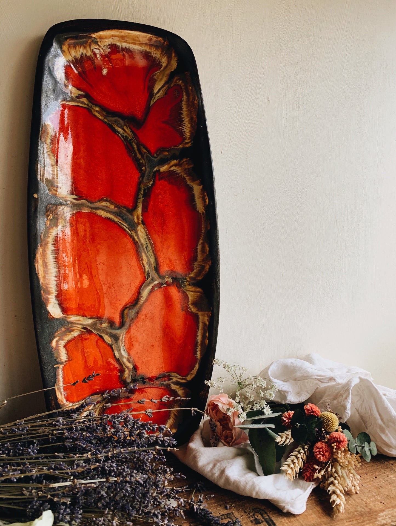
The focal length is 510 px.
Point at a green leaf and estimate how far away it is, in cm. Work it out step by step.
Pixel: (264, 448)
Edges: (258, 429), (271, 474)
Apparent size = sqrt((271 - 258)^2 + (474 - 429)^2) = 47 px
Actual size: about 5.1 cm
Distance = focal length * actual size / apparent size = 510 * 5.1 / 47 = 55.3 cm
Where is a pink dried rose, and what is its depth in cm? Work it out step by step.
Pixel: (225, 420)
Edges: (213, 395), (237, 445)
Apparent size = sqrt((237 - 213)^2 + (445 - 395)^2) = 55 px
Actual size: about 6.4 cm
Distance = focal length * actual size / apparent size = 510 * 6.4 / 55 = 59.3 cm
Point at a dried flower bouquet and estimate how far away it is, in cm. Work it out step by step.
Pixel: (287, 430)
Edges: (206, 383), (358, 476)
Apparent size = sqrt((358 - 206)^2 + (476 - 383)^2) = 178 px
Actual size: about 19.8 cm
Distance = focal length * actual size / apparent size = 510 * 19.8 / 178 = 56.7 cm
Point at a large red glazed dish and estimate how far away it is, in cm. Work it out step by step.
Pixel: (123, 222)
Edges: (110, 23), (139, 415)
Apparent size = sqrt((139 - 110)^2 + (415 - 23)^2) = 393 px
Actual size: about 43.5 cm
Distance = focal length * actual size / apparent size = 510 * 43.5 / 393 = 56.5 cm
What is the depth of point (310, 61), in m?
0.65
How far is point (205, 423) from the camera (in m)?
0.62
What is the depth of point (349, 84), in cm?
67.9
